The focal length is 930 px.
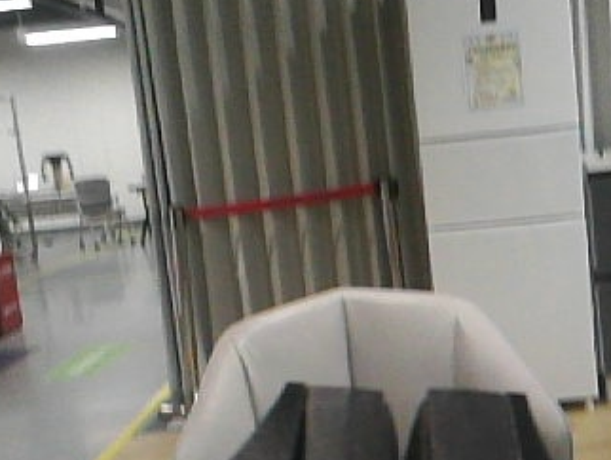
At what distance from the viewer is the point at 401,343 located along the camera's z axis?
48.01 inches

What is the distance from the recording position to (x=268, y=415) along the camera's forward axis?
0.346 feet

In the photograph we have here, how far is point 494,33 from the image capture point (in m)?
3.168

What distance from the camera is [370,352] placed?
4.027ft

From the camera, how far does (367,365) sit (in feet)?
4.016

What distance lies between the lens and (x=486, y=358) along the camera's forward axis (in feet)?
3.834

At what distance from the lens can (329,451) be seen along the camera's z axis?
100 mm

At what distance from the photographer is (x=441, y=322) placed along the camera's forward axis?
1214 millimetres
